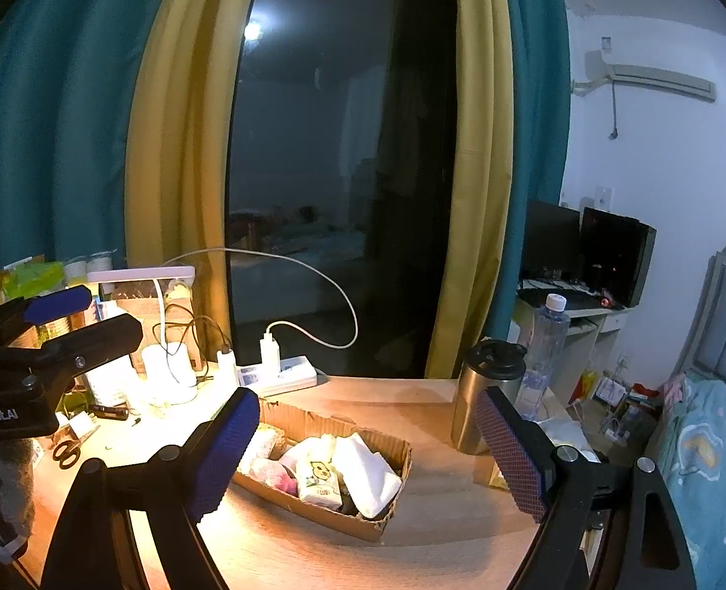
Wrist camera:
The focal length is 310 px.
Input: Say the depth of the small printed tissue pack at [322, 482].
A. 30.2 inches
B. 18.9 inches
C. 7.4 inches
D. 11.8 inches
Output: D
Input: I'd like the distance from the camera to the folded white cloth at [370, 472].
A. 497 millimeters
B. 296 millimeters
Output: B
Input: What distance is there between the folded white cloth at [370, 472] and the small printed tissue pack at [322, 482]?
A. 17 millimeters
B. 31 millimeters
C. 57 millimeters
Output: C
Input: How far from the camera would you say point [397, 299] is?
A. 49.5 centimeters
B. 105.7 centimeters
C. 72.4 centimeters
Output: B
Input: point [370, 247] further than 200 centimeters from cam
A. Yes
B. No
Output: B
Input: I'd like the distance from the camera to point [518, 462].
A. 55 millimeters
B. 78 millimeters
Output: B
